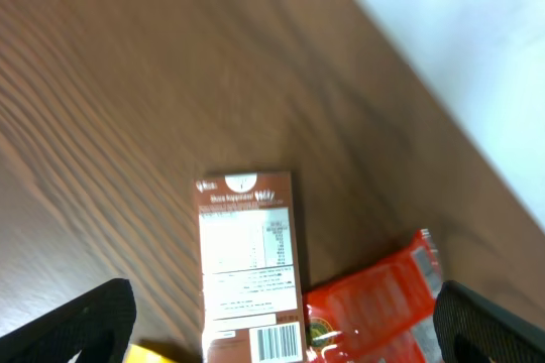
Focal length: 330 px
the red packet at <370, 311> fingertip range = 8.0 in.
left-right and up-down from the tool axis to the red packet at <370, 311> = 2.9 in to the right and 5.6 in down.
